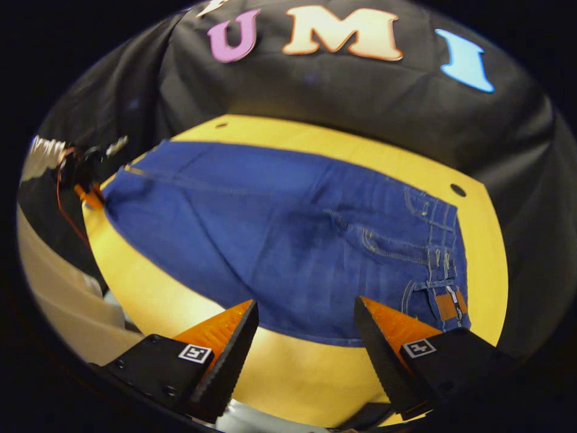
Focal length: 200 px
1. How far does the dark blue denim jeans at (280, 240) lie from the point of view of this shot?
approx. 0.260 metres
2. Which has the larger depth value, the point at (235, 86) or the black cloth wall at (341, 90)?
the point at (235, 86)
3. Check which of the point at (296, 88) and the point at (202, 181) is farther from the camera.
the point at (296, 88)
